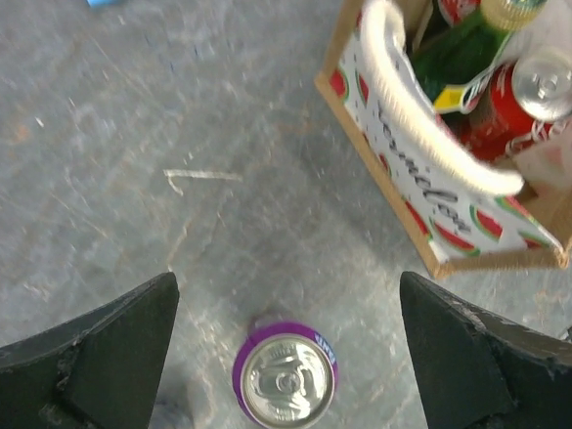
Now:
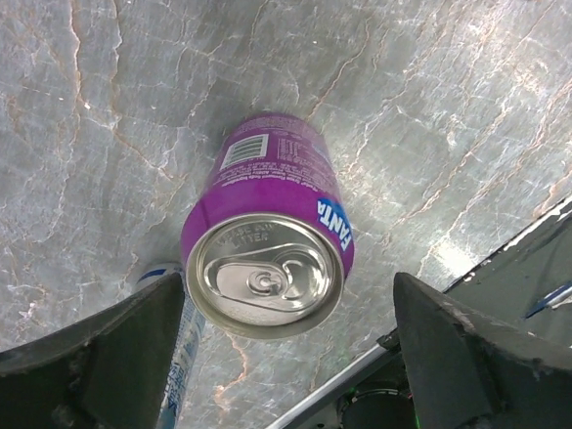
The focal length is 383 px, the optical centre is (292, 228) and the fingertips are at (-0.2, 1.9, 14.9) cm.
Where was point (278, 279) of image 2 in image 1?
[295, 380]
